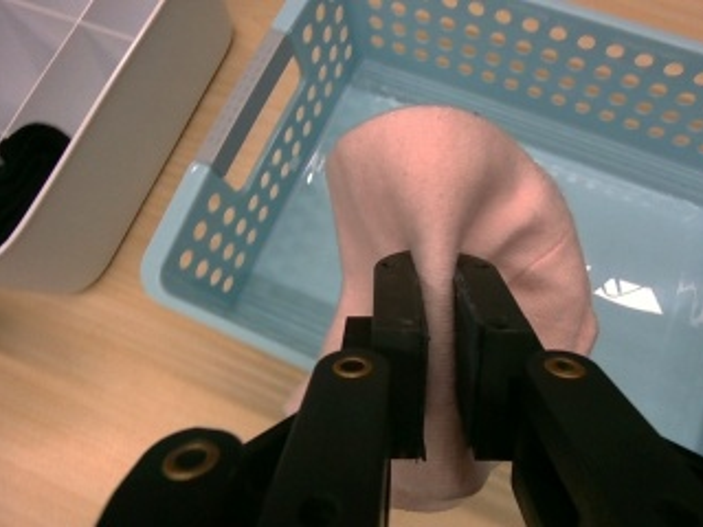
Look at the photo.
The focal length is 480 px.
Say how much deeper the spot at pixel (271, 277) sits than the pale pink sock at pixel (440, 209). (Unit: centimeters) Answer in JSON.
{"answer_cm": 20}
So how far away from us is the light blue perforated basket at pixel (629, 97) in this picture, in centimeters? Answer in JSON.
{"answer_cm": 25}
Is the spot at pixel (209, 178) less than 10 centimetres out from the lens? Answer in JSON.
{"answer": false}
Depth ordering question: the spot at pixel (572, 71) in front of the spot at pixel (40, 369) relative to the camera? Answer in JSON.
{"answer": true}
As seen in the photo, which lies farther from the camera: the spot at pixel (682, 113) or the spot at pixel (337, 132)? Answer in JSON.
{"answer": "spot at pixel (337, 132)"}
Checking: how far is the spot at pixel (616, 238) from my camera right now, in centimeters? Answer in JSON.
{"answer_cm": 27}
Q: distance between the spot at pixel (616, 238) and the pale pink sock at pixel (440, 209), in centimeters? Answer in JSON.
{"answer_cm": 23}
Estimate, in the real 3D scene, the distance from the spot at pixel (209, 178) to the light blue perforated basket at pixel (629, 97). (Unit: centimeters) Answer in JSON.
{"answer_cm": 23}
